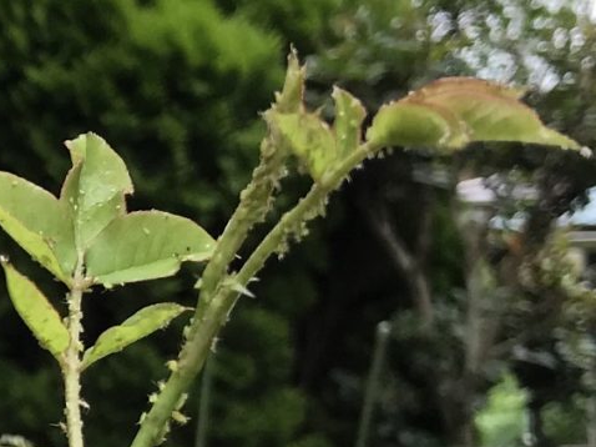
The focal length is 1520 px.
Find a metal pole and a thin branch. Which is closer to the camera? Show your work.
Metal pole: pixel (362, 443), depth ≈ 233.6 cm
Thin branch: pixel (405, 262), depth ≈ 386.8 cm
Depths: 233.6 < 386.8
Closer: metal pole
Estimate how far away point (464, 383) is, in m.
3.686
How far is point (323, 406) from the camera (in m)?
4.273
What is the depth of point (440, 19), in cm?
360.4
